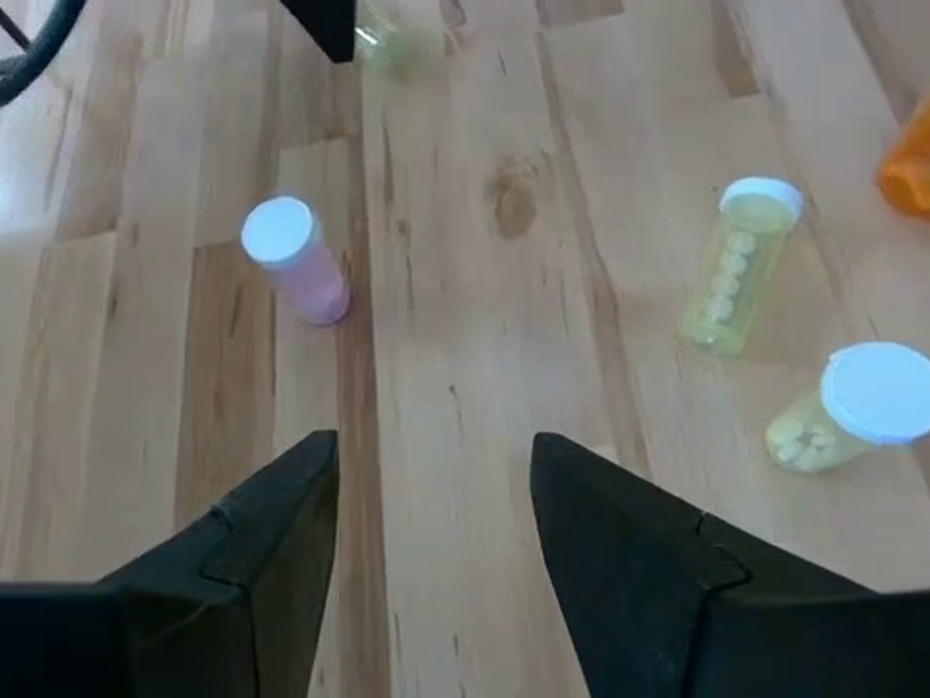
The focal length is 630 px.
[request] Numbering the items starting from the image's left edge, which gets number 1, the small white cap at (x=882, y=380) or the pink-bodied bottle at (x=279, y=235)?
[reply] The pink-bodied bottle.
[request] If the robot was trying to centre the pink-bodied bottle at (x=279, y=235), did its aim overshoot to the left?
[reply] No.
